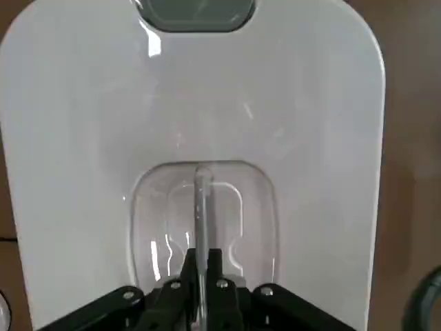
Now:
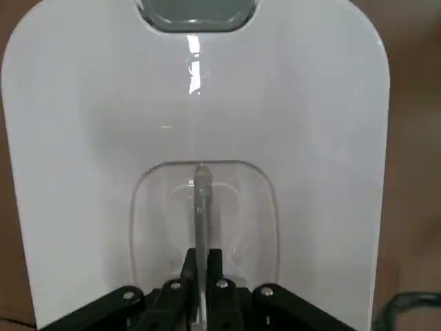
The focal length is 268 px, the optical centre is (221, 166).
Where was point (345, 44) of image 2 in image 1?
out of view
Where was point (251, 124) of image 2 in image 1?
out of view
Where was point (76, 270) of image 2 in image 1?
out of view
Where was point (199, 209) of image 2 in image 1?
moved
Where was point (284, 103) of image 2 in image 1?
out of view
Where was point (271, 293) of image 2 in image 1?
on the gripper
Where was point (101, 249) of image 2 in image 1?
out of view
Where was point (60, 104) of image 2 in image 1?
out of view
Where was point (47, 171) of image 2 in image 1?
out of view
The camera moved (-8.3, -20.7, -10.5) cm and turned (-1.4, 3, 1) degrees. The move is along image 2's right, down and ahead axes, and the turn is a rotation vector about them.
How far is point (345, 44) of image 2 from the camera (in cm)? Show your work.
Match in image 1: out of view, so can't triangulate
Depth: about 15.0 cm
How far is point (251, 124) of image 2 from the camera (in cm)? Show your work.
Match in image 1: out of view, so can't triangulate
Depth: about 15.8 cm
